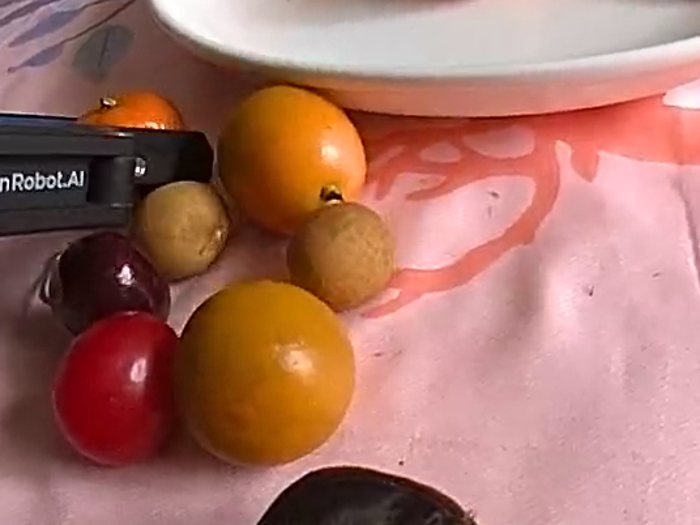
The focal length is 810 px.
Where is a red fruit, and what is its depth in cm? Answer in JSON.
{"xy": [112, 393], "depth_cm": 15.7}
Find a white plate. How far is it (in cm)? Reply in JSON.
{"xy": [353, 16], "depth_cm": 25.1}
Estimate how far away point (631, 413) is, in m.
0.15
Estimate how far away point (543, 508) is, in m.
0.15
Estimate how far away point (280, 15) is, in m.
0.26
